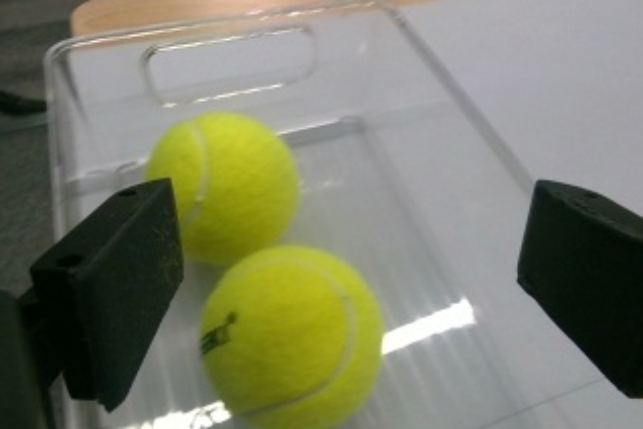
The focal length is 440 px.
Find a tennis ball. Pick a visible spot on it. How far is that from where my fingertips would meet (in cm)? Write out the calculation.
Where the fingertips would meet: pixel (342, 223), depth ≈ 10.8 cm
Tennis ball: pixel (292, 322), depth ≈ 14.5 cm
Forward = object depth − fingertip depth = 14.5 − 10.8 = 3.7 cm
Right of the fingertips ≈ -1.5 cm
Down from the fingertips ≈ 3.1 cm
Distance = √(forward² + right² + down²) = √(3.7² + (-1.5)² + 3.1²) = 5.1 cm
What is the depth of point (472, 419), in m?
0.181
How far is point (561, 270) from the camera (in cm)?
8.9
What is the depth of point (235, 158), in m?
0.181
